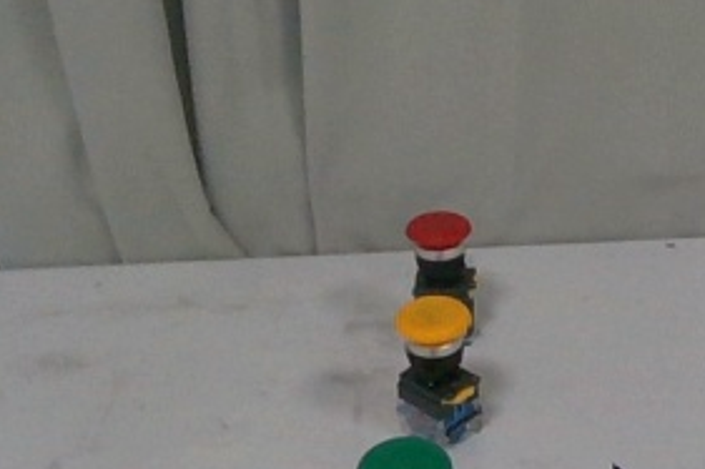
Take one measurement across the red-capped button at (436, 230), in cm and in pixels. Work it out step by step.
True size ≈ 3.6 cm
Edges: (407, 230), (470, 230)
Size in the image = 470 − 407 = 63 px
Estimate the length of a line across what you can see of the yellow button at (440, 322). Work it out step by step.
True size ≈ 3.6 cm
Edges: (397, 322), (470, 322)
Size in the image = 470 − 397 = 73 px
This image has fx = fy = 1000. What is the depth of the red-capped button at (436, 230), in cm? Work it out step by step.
Distance from the camera = focal length × true size / size in the image = 1000 × 3.6 / 63 = 57.1 cm
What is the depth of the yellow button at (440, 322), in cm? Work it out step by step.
Distance from the camera = focal length × true size / size in the image = 1000 × 3.6 / 73 = 49.3 cm
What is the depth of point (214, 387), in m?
0.579
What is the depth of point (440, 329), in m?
0.488
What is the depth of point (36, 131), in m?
0.639
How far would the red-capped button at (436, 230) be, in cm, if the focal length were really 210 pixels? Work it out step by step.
Distance from the camera = focal length × true size / size in the image = 210 × 3.6 / 63 = 12.0 cm
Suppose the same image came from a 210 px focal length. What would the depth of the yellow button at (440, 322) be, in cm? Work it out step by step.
Distance from the camera = focal length × true size / size in the image = 210 × 3.6 / 73 = 10.4 cm
